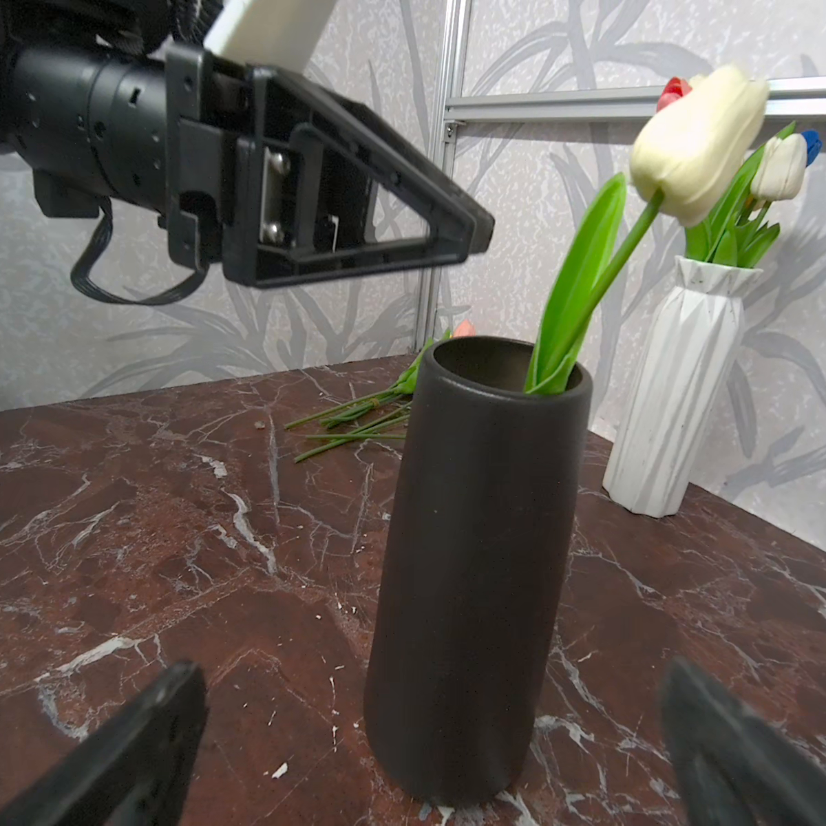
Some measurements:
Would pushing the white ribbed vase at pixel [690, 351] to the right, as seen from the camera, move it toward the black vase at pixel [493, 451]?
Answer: No.
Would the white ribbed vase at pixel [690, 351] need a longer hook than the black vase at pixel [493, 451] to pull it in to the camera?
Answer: Yes.
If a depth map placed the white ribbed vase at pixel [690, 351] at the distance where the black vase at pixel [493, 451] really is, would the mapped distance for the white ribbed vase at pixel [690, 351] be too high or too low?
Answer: Too low.
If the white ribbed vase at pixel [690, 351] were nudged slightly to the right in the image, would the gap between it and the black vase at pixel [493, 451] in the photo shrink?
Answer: No.
